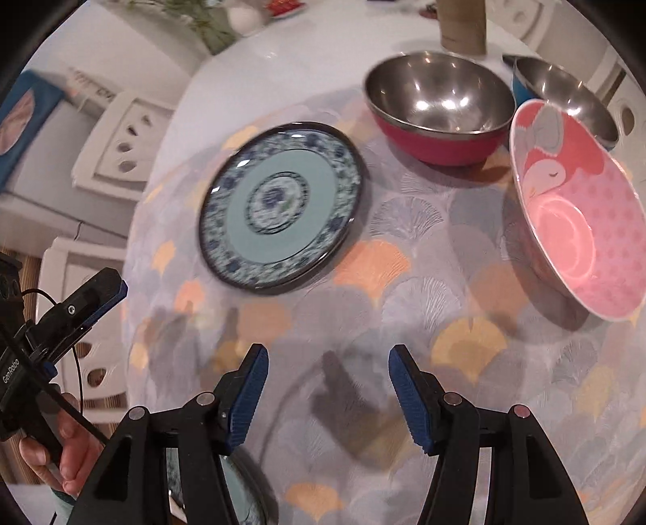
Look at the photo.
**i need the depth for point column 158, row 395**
9.4 inches.

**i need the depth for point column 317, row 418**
6.7 inches.

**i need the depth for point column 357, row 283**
7.1 inches.

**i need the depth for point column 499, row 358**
5.3 inches.

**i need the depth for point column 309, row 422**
6.8 inches.

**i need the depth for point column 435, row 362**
5.9 inches.

